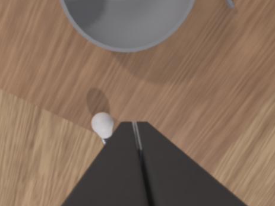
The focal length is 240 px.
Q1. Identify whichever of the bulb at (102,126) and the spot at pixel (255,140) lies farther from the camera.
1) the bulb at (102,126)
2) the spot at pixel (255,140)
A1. 2) the spot at pixel (255,140)

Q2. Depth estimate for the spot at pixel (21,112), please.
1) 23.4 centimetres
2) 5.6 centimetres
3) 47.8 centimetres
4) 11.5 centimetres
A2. 1) 23.4 centimetres

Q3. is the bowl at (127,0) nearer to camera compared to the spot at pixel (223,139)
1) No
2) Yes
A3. 2) Yes

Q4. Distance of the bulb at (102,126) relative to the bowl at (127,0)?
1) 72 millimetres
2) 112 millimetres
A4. 2) 112 millimetres

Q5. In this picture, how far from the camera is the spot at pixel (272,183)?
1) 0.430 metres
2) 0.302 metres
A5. 2) 0.302 metres

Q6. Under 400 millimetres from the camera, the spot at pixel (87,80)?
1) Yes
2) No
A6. 1) Yes

